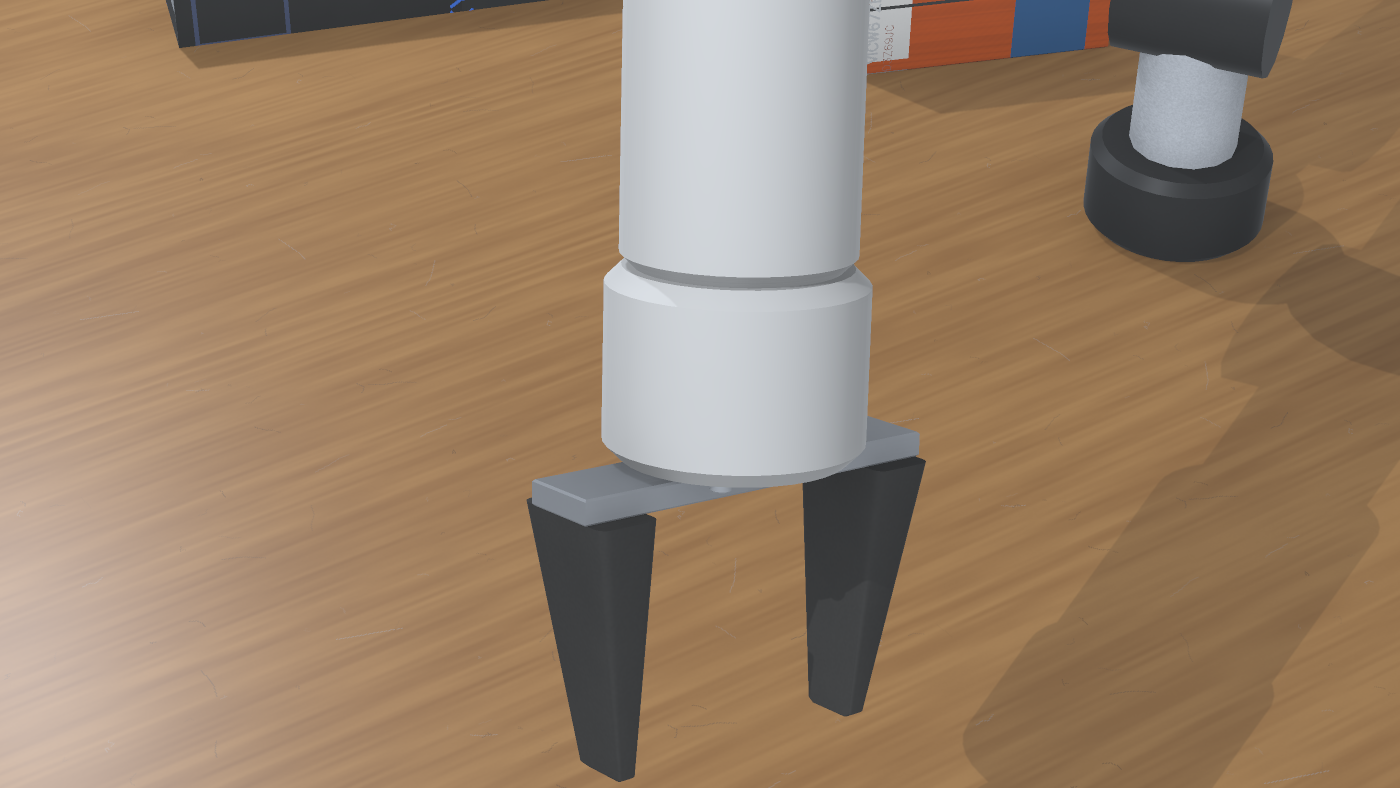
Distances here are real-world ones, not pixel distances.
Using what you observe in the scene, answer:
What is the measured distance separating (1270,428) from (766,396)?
407 millimetres

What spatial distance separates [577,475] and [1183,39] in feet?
1.49

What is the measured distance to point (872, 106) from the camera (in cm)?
110.0

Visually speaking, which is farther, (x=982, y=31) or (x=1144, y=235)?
(x=982, y=31)

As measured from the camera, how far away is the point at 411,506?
35.05 inches

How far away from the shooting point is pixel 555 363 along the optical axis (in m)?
0.95

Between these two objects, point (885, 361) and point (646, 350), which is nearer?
point (646, 350)

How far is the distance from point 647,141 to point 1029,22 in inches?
23.07

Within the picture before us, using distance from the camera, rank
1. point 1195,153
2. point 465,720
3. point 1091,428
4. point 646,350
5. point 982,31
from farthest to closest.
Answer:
point 982,31 > point 1195,153 > point 1091,428 > point 465,720 > point 646,350

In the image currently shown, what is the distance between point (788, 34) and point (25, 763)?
37.2 centimetres

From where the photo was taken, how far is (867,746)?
803mm

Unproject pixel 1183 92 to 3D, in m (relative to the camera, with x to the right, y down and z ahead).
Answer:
(0.178, -0.111, 0.981)

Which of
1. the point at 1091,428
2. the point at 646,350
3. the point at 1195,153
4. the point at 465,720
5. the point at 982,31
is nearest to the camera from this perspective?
the point at 646,350

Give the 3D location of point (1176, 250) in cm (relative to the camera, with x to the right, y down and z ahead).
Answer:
(17.9, -5.4, 100.5)

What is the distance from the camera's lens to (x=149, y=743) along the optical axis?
80.0 cm

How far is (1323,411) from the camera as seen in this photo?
939 millimetres

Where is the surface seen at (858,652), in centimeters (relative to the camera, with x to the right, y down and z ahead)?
(3.7, 6.1, 62.9)

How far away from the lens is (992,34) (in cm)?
112.3

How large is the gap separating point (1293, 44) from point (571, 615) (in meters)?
0.66

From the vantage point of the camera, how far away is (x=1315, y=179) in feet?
3.48

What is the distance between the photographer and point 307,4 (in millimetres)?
1135

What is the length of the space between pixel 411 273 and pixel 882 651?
10.37 inches
